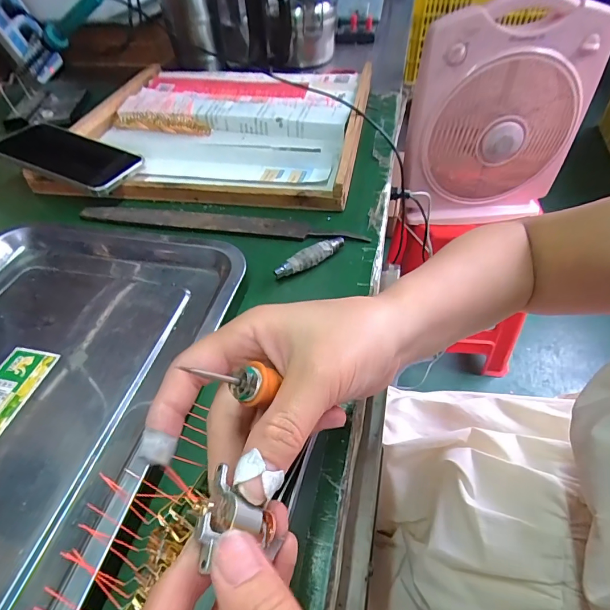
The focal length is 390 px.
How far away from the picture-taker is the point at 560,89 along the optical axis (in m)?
0.733

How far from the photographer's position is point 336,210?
1.302 feet

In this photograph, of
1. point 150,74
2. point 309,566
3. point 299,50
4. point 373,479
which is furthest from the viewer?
point 299,50

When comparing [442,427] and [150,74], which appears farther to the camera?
[150,74]

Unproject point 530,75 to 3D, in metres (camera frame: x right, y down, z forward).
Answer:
(0.401, -0.408, 0.687)

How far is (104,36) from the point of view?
0.734 metres

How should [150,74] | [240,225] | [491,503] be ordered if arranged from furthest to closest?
1. [150,74]
2. [240,225]
3. [491,503]

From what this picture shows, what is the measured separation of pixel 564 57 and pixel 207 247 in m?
0.732

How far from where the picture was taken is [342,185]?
38.0 cm

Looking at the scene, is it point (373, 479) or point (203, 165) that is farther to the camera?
point (203, 165)

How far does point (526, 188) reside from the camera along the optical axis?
831mm

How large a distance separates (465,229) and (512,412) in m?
0.602

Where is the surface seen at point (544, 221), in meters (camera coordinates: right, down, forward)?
(0.182, -0.064, 0.294)

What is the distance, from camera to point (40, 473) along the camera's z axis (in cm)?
23.2

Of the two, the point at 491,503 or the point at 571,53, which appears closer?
the point at 491,503

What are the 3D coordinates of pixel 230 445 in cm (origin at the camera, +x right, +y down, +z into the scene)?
(-3.3, 6.1, 16.9)

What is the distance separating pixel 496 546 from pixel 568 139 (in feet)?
2.538

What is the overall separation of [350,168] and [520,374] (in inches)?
39.62

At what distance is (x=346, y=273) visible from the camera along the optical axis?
1.110ft

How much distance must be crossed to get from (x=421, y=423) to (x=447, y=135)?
0.582m

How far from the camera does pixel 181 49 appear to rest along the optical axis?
2.468ft

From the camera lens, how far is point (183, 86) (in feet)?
1.969
